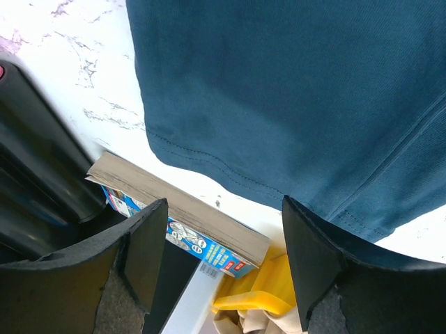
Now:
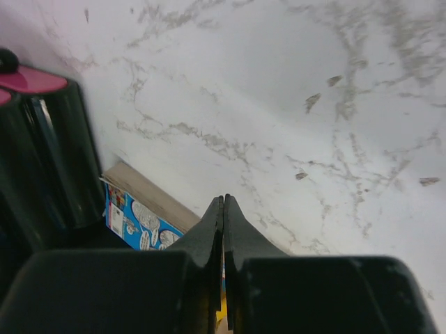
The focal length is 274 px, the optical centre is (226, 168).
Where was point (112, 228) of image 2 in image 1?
[120, 212]
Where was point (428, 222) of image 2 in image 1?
out of view
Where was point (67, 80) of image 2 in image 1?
[1, 65]
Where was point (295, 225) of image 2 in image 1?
hidden
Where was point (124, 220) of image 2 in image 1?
[129, 209]
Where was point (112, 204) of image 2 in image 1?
[111, 195]
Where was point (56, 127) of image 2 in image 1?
[13, 132]
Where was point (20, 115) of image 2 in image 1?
out of view
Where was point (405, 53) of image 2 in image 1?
out of view
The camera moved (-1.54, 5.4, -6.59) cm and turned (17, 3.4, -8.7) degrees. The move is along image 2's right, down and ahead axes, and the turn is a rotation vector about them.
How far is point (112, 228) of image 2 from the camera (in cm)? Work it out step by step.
Match in image 1: (120, 212)
Lens distortion: small
Without the rotation = (120, 212) rotated by (-17, -3.4, 8.7) degrees = (77, 284)
Disparity in y = 284 - 228 = 56 px
Pixels from centre = 284 - 168 = 116 px
Depth = (focal length * move down - pixels from centre * move ahead) / disparity = (274 * 5.4 - 116 * (-6.59)) / 56 = (1479.6 - (-764.44)) / 56 = 2244.04 / 56 = 40.1 cm
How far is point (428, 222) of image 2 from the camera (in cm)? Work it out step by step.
Match in image 1: out of view, so can't triangulate
Estimated depth: about 19.0 cm
